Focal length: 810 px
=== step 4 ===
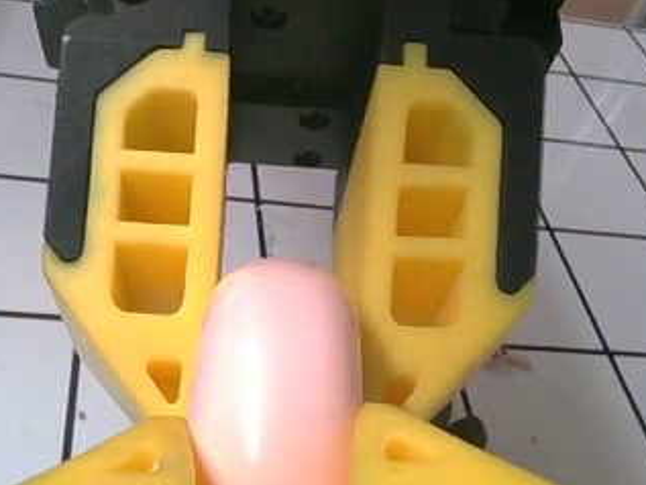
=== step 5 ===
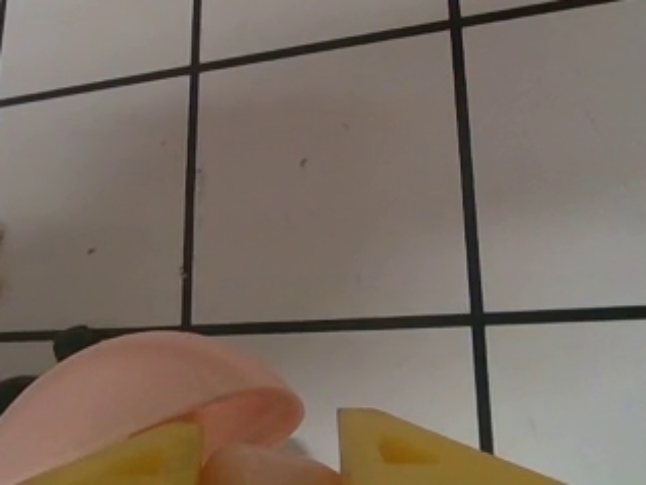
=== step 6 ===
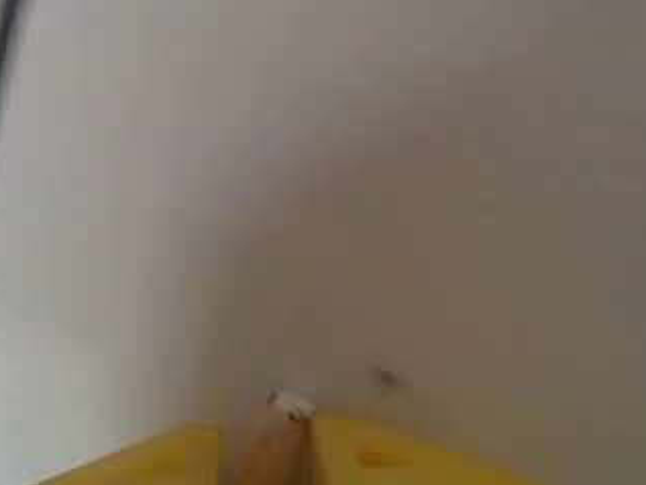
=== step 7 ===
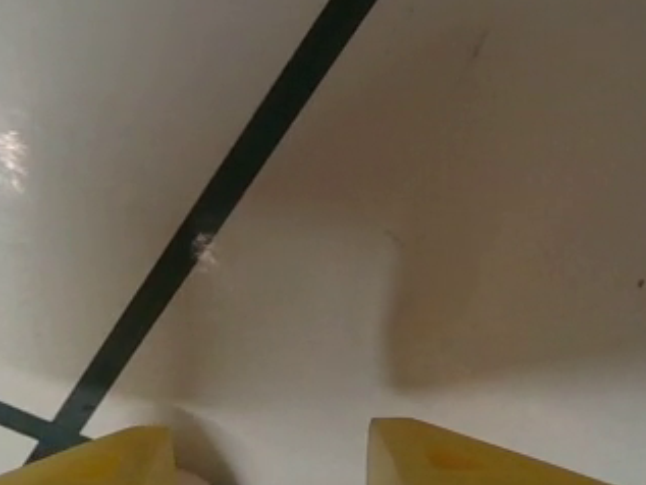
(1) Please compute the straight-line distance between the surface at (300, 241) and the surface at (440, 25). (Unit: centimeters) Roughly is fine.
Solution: Around 3 cm
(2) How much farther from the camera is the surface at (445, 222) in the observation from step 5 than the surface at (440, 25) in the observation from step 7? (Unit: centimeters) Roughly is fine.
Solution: 18 cm
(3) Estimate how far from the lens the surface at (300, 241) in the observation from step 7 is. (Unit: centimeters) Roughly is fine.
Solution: Around 9 cm
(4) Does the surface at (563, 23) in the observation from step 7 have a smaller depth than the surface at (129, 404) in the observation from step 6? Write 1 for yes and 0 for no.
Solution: 1
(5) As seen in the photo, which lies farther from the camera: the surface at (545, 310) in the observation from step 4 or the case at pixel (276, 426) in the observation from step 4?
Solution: The surface at (545, 310) in the observation from step 4
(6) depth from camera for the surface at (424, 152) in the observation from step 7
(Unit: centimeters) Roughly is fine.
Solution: Around 9 cm
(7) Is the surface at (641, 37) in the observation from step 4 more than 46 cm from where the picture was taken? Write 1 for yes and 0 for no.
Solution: 1
